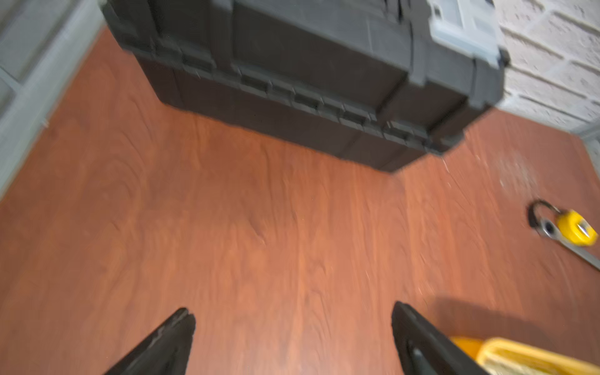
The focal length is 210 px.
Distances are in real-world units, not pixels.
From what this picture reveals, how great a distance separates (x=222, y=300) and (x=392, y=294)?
0.230m

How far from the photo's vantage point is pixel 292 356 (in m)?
0.246

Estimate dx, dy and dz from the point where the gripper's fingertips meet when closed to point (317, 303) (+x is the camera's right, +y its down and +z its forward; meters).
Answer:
(0.027, 0.086, 0.175)

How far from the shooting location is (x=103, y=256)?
0.757ft

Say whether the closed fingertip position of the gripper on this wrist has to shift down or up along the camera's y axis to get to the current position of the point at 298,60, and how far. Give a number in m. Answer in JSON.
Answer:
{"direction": "up", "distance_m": 0.166}

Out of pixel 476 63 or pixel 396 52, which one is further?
pixel 476 63

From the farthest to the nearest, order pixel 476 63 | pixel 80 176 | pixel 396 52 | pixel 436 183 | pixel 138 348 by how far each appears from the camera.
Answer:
1. pixel 436 183
2. pixel 80 176
3. pixel 476 63
4. pixel 396 52
5. pixel 138 348

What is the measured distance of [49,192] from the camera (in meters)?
0.237

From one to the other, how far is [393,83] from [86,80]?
0.394m

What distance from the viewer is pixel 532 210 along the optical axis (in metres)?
0.418

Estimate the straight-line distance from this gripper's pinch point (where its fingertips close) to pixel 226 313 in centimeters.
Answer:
18.7

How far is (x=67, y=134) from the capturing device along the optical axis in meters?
0.261

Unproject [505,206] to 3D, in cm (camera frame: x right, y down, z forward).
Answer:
(40.7, 2.9, 40.9)

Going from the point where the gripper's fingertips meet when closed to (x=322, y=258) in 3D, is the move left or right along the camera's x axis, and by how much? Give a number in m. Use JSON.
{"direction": "right", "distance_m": 0.037}

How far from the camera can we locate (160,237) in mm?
250

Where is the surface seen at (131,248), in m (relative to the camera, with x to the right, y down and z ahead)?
(-0.187, 0.062, 0.239)

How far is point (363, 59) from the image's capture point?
0.625ft

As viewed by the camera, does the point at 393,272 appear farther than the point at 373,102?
Yes

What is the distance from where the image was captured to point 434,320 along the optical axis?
301mm

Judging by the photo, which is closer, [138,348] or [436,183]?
[138,348]

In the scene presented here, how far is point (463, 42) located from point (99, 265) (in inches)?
17.23

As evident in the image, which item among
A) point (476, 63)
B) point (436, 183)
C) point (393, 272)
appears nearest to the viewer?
point (476, 63)

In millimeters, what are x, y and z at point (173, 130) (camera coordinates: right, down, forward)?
(-172, -79, 296)

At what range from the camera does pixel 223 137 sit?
1.023 ft

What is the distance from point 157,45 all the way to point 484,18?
13.67 inches

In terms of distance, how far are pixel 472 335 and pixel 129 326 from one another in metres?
0.445

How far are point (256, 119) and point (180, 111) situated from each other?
117mm
